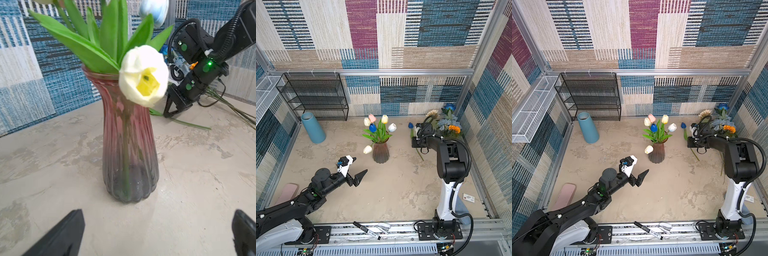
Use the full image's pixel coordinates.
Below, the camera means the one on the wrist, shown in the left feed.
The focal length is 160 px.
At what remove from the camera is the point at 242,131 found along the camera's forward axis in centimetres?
42.3

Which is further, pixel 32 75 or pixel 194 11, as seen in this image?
pixel 194 11

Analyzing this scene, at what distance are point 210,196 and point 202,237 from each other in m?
0.07

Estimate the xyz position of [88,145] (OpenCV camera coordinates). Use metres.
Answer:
(-0.095, 0.040, 0.434)

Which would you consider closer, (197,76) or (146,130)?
(146,130)

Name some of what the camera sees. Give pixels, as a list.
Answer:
- ribbed reddish glass vase (129, 149)

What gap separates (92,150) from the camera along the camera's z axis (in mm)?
418

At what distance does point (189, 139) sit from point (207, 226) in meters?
0.21

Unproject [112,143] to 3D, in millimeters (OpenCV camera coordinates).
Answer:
(-20, 21, 244)

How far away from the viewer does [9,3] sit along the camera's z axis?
433mm

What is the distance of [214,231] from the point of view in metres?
0.24

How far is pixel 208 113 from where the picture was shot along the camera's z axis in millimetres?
512

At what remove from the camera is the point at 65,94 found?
595mm

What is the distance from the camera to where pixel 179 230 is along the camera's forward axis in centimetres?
24.9

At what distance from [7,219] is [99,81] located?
272mm

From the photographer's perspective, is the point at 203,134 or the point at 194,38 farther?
the point at 203,134

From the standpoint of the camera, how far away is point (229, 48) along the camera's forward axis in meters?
0.30

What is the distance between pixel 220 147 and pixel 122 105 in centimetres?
30.5
